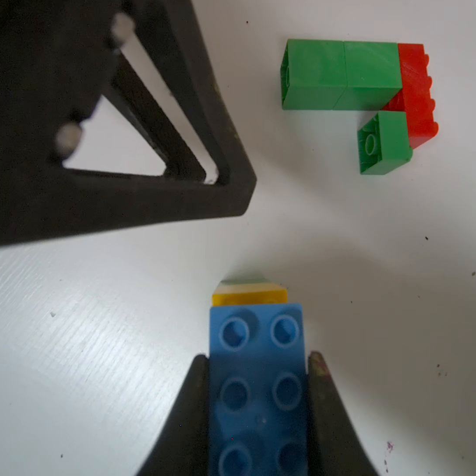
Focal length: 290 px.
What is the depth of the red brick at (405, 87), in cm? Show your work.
Real size ≈ 7.1 cm
Edges: (400, 43), (414, 148)
Size in the image = √((414 - 400)² + (148 - 43)²) = 106 px
Distance = focal length × real size / size in the image = 290 × 7.1 / 106 = 19.4 cm
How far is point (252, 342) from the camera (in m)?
0.09
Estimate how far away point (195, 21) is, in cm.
6.6
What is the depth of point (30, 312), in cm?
18.3
